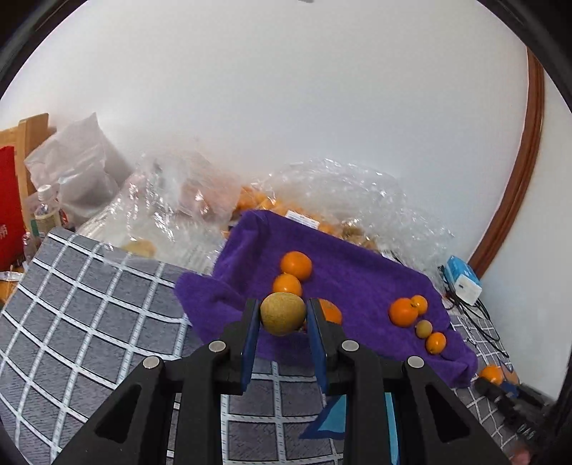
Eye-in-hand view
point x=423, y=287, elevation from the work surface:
0.6in
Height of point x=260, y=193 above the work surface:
1.1in
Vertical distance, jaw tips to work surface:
3.1in
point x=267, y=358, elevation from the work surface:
0.0in
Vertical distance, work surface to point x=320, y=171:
3.8in
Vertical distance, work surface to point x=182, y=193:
1.5in
